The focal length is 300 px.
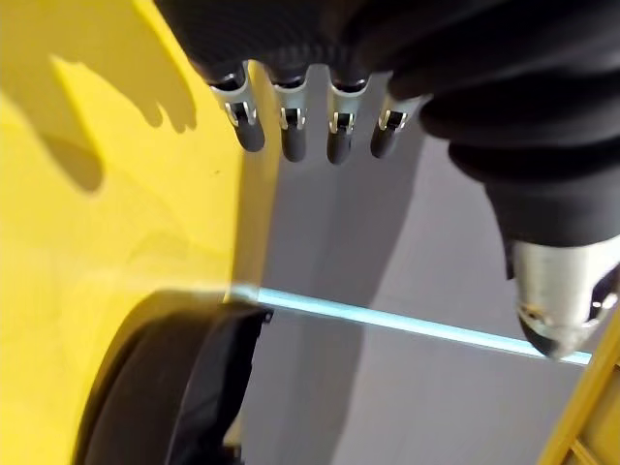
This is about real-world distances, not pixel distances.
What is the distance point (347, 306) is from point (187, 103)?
686 mm

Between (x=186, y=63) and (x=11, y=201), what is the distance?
144mm

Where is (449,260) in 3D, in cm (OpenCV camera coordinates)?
(33.6, 2.3, 77.0)

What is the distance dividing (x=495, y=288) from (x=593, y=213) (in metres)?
0.848

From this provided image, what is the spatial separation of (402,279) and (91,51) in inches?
29.86

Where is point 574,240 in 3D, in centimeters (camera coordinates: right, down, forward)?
(4.6, -0.2, 5.4)

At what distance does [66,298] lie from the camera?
14.5cm

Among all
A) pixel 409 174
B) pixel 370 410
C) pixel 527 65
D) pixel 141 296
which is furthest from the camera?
pixel 370 410

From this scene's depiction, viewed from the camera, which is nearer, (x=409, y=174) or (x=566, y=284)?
(x=566, y=284)

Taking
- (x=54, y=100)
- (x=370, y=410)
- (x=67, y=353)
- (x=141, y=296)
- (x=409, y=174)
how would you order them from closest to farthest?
(x=54, y=100) < (x=67, y=353) < (x=141, y=296) < (x=409, y=174) < (x=370, y=410)

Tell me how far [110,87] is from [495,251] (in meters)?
0.820

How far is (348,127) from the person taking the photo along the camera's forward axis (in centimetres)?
15.4

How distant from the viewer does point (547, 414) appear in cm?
85.4

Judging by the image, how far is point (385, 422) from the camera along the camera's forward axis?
0.909 m

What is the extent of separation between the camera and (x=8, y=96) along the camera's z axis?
0.104 meters

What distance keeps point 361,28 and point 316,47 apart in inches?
0.55

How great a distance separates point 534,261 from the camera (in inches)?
2.46

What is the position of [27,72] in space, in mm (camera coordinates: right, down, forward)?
(-105, -66, 108)

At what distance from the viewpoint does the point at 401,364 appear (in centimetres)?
85.4

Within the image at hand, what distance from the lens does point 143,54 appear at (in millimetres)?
164

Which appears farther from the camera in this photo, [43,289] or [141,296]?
[141,296]

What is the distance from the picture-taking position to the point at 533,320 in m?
0.073

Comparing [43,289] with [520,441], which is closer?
[43,289]
